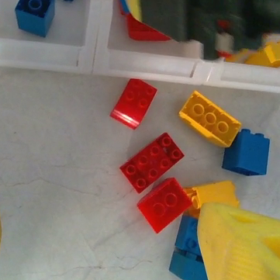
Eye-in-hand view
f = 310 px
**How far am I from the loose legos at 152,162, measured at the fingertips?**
222mm

